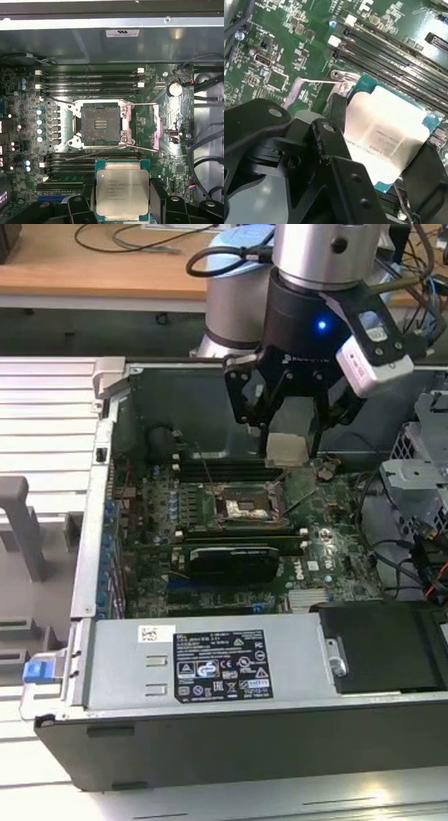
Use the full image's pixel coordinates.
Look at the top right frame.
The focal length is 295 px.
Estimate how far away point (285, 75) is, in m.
0.27
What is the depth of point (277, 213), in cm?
26.8
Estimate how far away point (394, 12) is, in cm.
24.5
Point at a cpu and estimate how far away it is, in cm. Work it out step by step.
Position in the image: (386, 139)
Endpoints: (346, 107), (413, 157)
Apparent span = sqrt((413 - 346)^2 + (157 - 107)^2) = 84 px
True span: about 4.3 cm
Distance = focal length * true span / apparent span = 295 * 4.3 / 84 = 15.1 cm
